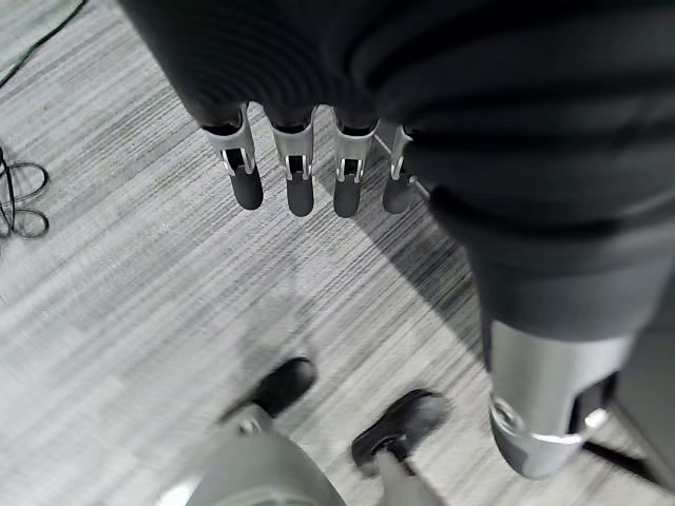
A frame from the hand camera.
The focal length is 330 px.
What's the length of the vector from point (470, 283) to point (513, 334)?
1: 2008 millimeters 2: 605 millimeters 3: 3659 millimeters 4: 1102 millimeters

2

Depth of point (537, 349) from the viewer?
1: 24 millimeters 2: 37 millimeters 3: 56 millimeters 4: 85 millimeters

4

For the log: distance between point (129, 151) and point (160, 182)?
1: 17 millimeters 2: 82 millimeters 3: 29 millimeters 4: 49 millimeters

2

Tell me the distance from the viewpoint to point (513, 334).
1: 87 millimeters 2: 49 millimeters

1

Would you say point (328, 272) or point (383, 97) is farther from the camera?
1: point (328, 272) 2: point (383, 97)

1

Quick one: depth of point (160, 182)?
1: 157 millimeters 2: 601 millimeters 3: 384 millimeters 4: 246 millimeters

2

